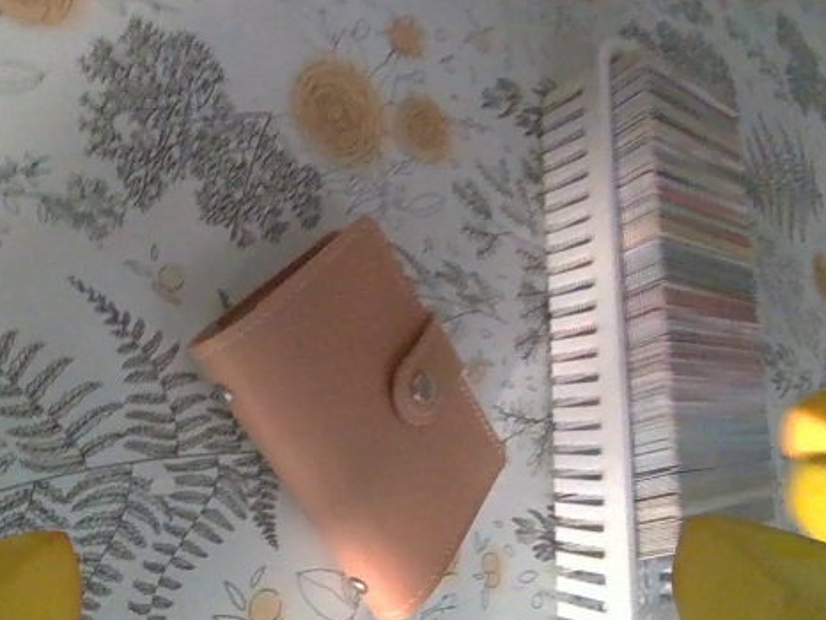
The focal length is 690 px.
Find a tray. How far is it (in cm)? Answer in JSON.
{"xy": [578, 413], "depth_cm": 28.1}
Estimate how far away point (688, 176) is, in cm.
28.8
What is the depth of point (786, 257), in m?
0.489
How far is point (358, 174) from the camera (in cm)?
25.0
